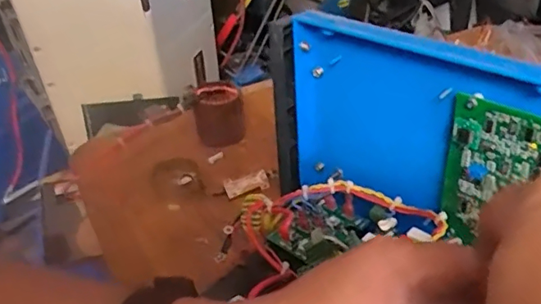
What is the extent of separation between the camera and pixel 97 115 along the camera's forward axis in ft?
4.895

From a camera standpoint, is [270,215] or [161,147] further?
[161,147]

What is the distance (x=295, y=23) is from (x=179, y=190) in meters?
0.268

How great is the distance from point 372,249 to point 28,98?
6.174ft

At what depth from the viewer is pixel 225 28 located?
1927 millimetres

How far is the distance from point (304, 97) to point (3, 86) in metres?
1.677

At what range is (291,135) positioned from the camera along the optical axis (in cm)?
51.5

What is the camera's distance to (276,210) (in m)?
0.453

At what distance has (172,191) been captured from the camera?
604 mm

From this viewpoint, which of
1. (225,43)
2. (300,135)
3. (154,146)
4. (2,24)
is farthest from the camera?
(225,43)

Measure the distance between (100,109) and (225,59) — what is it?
2.151 feet

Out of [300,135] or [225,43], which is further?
[225,43]

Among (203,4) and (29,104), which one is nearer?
(203,4)

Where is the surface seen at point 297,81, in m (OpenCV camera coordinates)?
(0.023, -0.061, 0.453)

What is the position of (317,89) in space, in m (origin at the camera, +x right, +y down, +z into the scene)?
(0.042, -0.056, 0.470)

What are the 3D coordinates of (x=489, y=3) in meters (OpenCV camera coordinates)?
(0.655, -0.444, 1.565)

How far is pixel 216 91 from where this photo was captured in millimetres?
692

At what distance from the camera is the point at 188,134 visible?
0.683 metres

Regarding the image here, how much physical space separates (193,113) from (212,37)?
48.66 inches

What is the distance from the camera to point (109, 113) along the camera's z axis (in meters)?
1.490

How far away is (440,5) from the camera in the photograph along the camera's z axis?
64.87 inches

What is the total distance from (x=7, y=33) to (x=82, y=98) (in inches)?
11.97

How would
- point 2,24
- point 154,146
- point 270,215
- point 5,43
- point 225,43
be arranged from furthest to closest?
point 225,43 → point 5,43 → point 2,24 → point 154,146 → point 270,215
